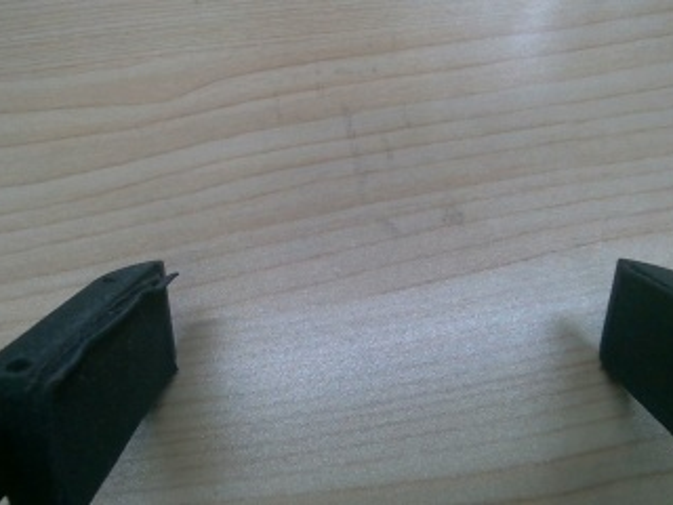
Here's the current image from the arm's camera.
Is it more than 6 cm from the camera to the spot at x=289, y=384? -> Yes
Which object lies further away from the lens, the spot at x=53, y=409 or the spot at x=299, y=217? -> The spot at x=299, y=217
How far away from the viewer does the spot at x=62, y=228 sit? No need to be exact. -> 12 cm
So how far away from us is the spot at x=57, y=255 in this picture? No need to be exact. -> 12 cm
